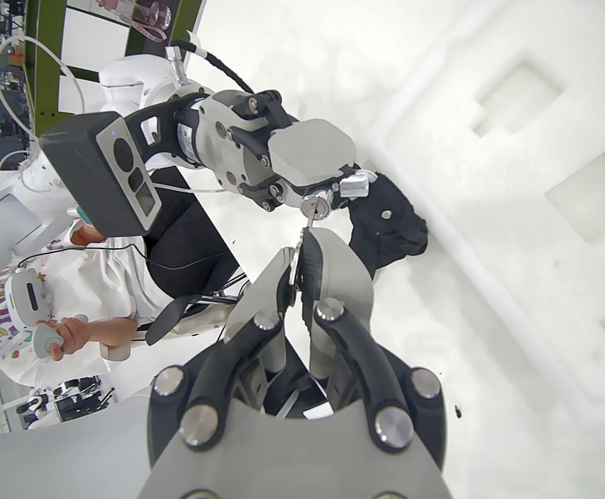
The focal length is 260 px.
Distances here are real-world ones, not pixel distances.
What's the distance between the point at <253, 106> and the point at <57, 133>?
=> Somewhere around 10.1 cm.
What's the distance between the point at <366, 290> and the point at <243, 320>?
=> Somewhere around 4.8 cm.
What's the distance between the point at <70, 183> and the point at <247, 201>?
=> Somewhere around 31.1 cm.
Hey, which is nearer the camera, the point at <247, 201> or the point at <253, 106>?
=> It's the point at <253, 106>.
Find the distance between the point at <243, 320> and the camera.
=> The point at <243, 320> sits about 9.0 cm away.
Which lies at the greater depth: the point at <163, 268> or the point at <70, 183>?
=> The point at <163, 268>, it's more distant.
What is the distance between the camera and the point at <366, 290>?
=> It's about 10.2 cm away.
Give me the range from the camera to the point at <57, 133>.
=> 11.4 cm, roughly.
